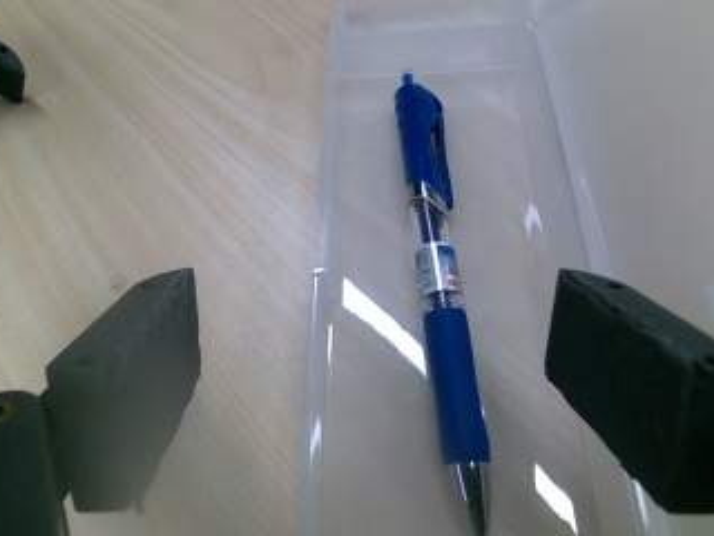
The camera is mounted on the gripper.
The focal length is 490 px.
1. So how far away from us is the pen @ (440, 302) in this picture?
~13.3 centimetres
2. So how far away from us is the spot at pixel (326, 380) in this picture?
~13.7 centimetres
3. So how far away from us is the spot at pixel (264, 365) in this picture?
~14.0 centimetres
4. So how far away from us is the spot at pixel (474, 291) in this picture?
~14.7 centimetres
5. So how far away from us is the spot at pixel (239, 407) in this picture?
~13.5 centimetres
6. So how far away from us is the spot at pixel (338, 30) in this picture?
~20.8 centimetres
